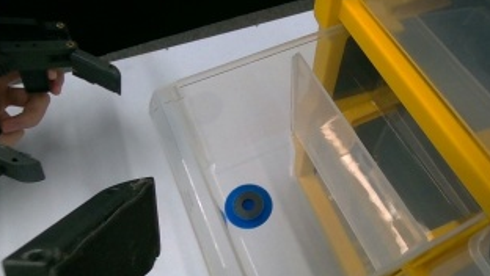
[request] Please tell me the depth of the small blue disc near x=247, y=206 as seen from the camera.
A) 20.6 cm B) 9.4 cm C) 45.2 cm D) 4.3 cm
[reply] A) 20.6 cm
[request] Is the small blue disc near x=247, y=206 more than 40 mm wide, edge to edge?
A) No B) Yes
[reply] A) No
